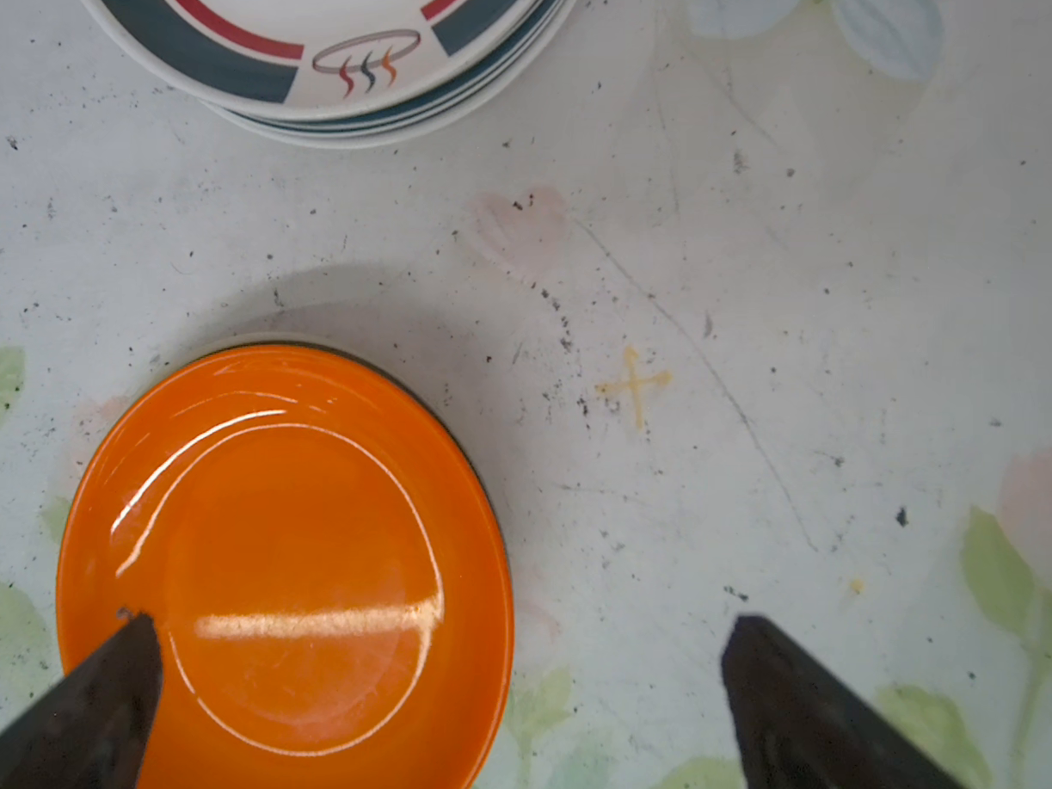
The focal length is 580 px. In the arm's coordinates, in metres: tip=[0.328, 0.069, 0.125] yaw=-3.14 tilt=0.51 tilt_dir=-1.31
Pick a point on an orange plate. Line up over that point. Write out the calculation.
Orange plate: at (279, 514)
Going straight down, the gripper lands at: (472, 509)
Error right in the picture ≈ -0.070 m
Error up in the picture ≈ -0.011 m
Picture right, in the arm's axes = (cos(yaw), sin(yaw)) = (cos(-3.14), sin(-3.14)) = (-1.000, -0.002)
Picture up, in the arm's axes = (-sin(yaw), cos(yaw)) = (0.002, -1.000)
Move = error right × picture right + error up × picture up = -0.070 × (-1.000, -0.002) + (-0.011) × (0.002, -1.000) = (0.070, 0.011) m
Goal = tip + move = (0.328, 0.069) + (0.070, 0.011) = (0.398, 0.080) m
Distance to move = √(0.070² + 0.011²) = 0.071 m
Lined up to begin with (within 0.02 m)? 0.071 ≥ 0.02, so no
